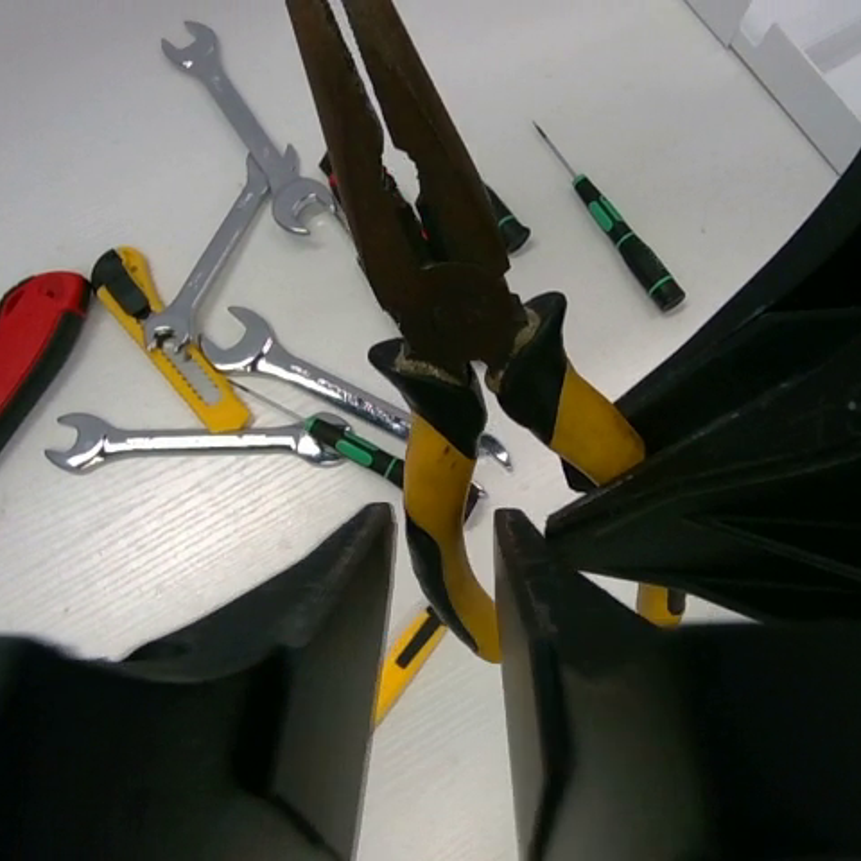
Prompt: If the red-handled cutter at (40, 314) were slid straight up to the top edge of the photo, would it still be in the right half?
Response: no

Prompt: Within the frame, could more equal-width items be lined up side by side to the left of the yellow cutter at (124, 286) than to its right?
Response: no

